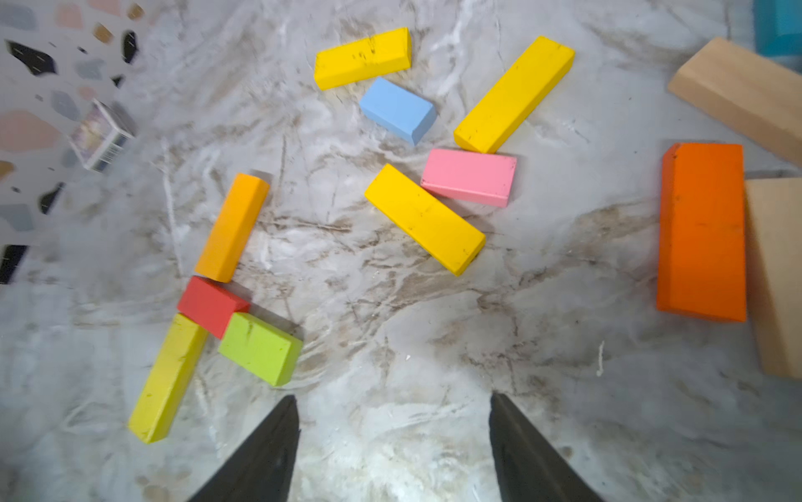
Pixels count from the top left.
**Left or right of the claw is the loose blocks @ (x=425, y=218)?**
It's right for the loose blocks @ (x=425, y=218).

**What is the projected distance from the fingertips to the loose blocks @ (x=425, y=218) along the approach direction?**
Approx. 4.6 in.

